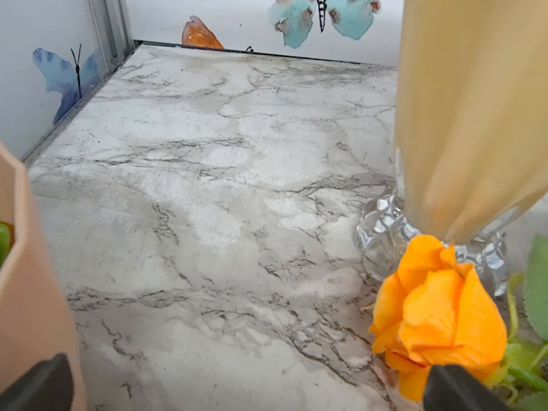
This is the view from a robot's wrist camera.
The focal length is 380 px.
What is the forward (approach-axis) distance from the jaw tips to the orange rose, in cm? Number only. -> 6.0
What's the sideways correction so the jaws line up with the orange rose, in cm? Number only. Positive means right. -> +8.4
